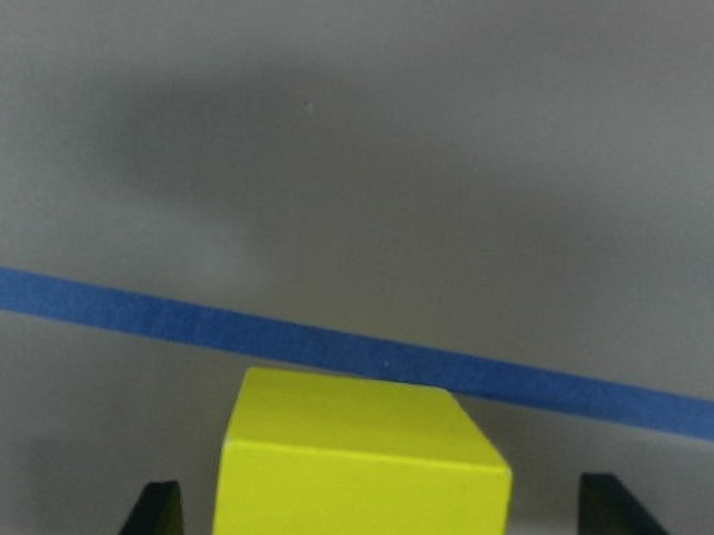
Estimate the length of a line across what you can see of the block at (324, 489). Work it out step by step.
Real size ≈ 4.8 cm
Opposite edges: (218, 478), (505, 509)
Apparent size = √((505 − 218)² + (509 − 478)²) = 289 px
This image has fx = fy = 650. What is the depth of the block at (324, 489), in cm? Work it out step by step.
Distance = focal length × real size ÷ apparent size = 650 × 4.8 ÷ 289 = 10.8 cm
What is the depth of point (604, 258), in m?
0.17
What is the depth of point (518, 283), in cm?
16.5
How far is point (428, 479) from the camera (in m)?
0.11
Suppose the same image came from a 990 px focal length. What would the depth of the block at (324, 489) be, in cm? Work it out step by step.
Distance = focal length × real size ÷ apparent size = 990 × 4.8 ÷ 289 = 16.4 cm
